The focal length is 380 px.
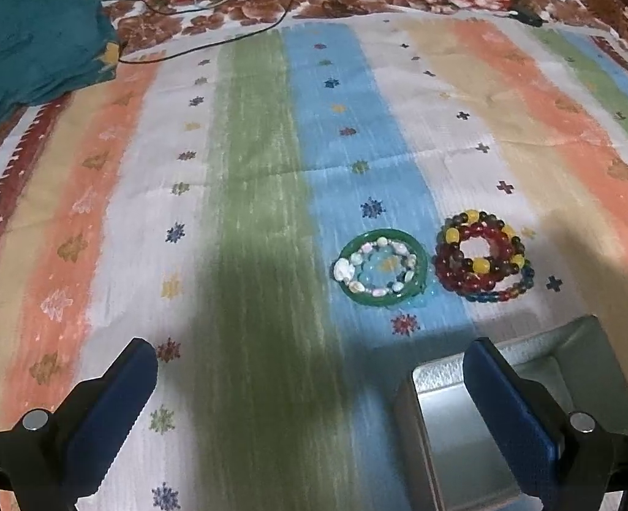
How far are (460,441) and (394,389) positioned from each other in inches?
2.43

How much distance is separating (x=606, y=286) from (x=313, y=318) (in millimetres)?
273

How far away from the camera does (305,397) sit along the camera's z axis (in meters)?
0.25

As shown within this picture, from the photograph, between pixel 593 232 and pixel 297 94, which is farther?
pixel 297 94

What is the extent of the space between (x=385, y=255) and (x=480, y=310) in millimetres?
93

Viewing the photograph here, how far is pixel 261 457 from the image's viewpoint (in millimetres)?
224

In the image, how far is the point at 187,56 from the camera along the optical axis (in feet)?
1.85

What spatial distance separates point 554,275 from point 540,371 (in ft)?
0.31

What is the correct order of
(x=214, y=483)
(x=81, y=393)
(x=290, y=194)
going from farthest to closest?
(x=290, y=194) > (x=214, y=483) > (x=81, y=393)

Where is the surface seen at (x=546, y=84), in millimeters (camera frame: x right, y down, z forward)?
(366, -263, 464)

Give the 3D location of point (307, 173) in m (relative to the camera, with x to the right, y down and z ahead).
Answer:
(-0.006, -0.084, 0.380)

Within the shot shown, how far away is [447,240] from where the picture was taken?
0.32 m

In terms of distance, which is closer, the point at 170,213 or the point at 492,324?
the point at 492,324

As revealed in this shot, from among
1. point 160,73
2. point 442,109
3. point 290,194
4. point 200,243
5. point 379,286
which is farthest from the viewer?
point 160,73

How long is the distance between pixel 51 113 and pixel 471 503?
783 mm

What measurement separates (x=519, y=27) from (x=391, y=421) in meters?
0.77

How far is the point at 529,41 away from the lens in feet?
1.81

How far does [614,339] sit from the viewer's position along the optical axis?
9.51 inches

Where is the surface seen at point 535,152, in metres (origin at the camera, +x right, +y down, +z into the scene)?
(0.258, -0.117, 0.373)

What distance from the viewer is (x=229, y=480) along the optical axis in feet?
0.70

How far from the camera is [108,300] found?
0.30 metres

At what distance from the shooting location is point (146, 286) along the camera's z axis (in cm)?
31.1
